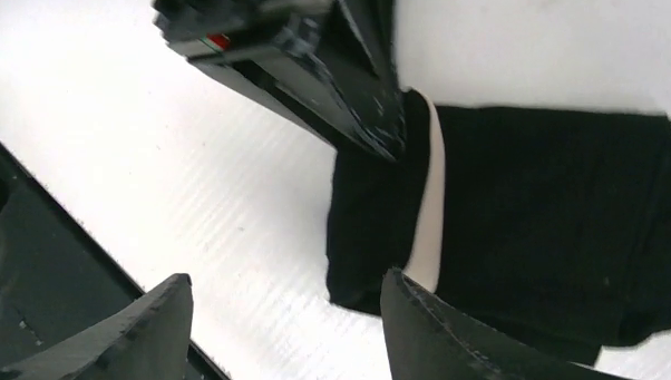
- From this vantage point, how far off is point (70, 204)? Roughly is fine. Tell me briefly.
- Depth: 25 centimeters.
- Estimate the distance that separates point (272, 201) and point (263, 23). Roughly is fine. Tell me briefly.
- Just about 11 centimeters.
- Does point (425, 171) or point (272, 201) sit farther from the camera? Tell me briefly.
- point (272, 201)
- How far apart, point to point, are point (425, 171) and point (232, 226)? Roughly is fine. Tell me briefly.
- Straight line: 10 centimeters.
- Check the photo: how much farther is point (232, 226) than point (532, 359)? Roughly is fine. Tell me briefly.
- Looks like 16 centimeters.
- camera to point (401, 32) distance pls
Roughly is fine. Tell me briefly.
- I'd say 22 centimeters.
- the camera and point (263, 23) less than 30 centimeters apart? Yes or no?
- Yes.
